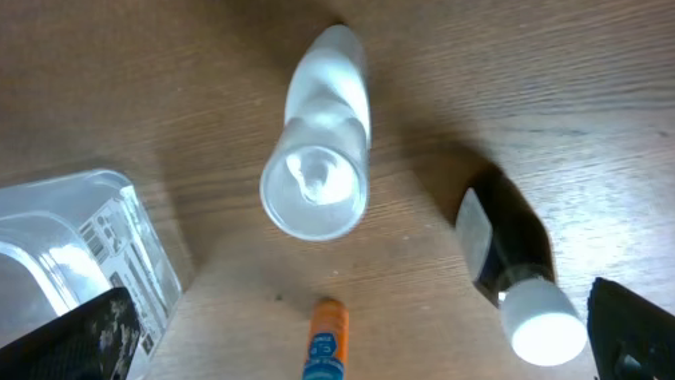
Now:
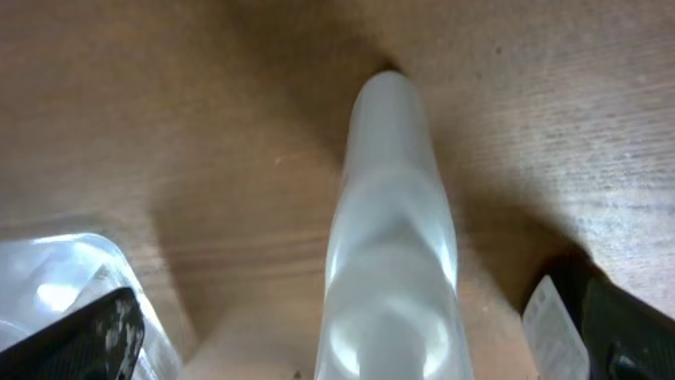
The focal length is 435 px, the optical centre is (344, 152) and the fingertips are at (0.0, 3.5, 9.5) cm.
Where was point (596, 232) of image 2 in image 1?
[508, 153]
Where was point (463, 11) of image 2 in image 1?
out of view
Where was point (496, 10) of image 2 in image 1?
out of view
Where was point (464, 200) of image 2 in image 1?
[401, 129]
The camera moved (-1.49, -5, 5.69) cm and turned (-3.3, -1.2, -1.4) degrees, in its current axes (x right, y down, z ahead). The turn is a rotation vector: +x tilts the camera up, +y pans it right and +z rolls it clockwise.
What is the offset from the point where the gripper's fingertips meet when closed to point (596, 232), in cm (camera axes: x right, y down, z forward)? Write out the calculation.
In image 1: (508, 153)
Lens distortion: small
With the camera's turn undone = (508, 153) rotated by (3.3, 1.2, 1.4) degrees = (519, 132)
Disparity in y = 132 - 232 = -100 px
Pixels from centre = 132 - 152 = -20 px
Depth = (focal length · move down - pixels from centre · move ahead) / disparity = (435 · (-5) - (-20) · 5.69) / (-100) = (-2175 - (-113.8)) / (-100) = -2061.2 / (-100) = 20.6 cm
Right of the camera = (x - centre x) · depth / focal length = (596 - 344) · 20.6 / 435 = 11.9 cm
Down from the camera = (y - centre y) · depth / focal length = (232 - 152) · 20.6 / 435 = 3.8 cm
Offset = (right, down, depth) - fingertips = (11.9, 3.8, 20.6) - (0.0, 3.5, 9.5) = (11.9, 0.3, 11.1) cm
Would the fingertips close on that exact spot? no
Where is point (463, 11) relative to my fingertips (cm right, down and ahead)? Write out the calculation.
In image 1: out of view, so can't triangulate
Depth by eye ≈ 16.8 cm
Right of the camera = (x - centre x) · depth / focal length = (463 - 344) · 16.8 / 435 = 4.6 cm
Down from the camera = (y - centre y) · depth / focal length = (11 - 152) · 16.8 / 435 = -5.4 cm
Offset = (right, down, depth) - fingertips = (4.6, -5.4, 16.8) - (0.0, 3.5, 9.5) = (4.6, -8.9, 7.3) cm
Would the fingertips close on that exact spot? no
